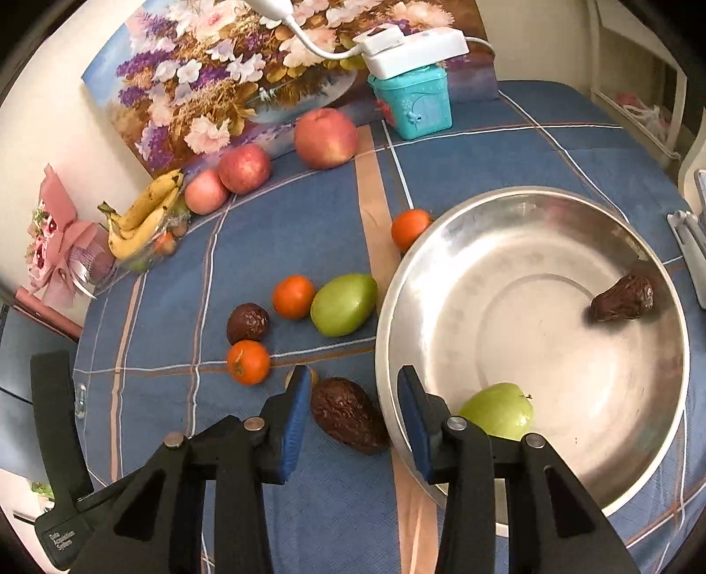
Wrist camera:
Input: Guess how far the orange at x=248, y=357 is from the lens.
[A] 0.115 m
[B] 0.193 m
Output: B
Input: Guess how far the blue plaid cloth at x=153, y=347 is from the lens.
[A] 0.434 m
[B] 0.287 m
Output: B
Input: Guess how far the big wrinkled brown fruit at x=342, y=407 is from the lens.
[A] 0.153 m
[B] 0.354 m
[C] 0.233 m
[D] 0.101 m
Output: A
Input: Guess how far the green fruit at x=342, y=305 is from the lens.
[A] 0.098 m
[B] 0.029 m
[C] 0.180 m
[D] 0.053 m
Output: C
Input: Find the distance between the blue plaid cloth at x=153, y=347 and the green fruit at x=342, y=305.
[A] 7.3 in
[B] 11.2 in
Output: B
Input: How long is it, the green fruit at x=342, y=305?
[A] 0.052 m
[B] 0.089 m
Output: A
